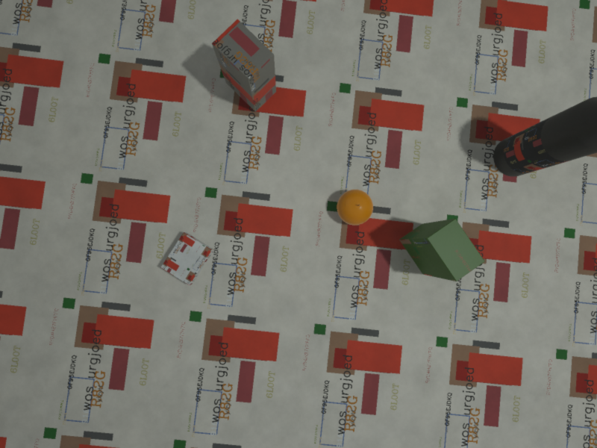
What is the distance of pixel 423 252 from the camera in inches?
28.19

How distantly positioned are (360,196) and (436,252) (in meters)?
0.186

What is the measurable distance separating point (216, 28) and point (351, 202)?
0.491 metres

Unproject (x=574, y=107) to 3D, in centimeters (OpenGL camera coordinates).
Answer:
(45.5, 19.3, -61.7)

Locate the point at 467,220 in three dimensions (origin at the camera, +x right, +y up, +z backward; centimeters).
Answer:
(37.2, 0.7, -82.3)

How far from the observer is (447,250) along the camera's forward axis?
654 millimetres

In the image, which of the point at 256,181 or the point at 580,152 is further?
the point at 256,181

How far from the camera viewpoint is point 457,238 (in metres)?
0.656

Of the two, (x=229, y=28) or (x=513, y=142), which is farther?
(x=513, y=142)

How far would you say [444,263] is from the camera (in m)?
0.653

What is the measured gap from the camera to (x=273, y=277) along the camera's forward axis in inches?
31.53

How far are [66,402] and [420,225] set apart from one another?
83.1 centimetres

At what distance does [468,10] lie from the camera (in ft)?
2.789

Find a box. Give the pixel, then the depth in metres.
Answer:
(246, 64), 0.659 metres

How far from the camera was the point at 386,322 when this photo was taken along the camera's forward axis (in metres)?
0.804

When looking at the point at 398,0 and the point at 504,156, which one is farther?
the point at 398,0

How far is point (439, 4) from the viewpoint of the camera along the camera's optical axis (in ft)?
2.784

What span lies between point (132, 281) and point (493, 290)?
30.63 inches
